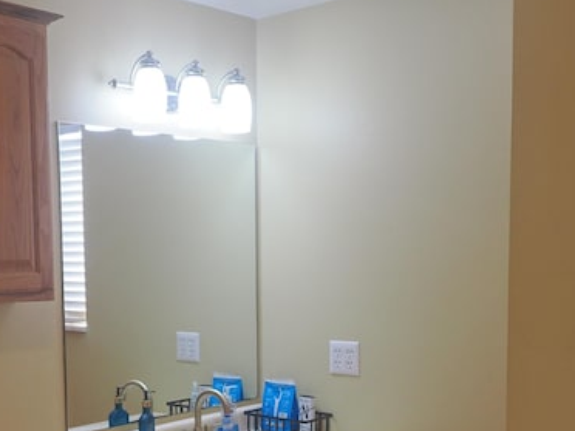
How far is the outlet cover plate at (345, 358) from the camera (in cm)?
315.0
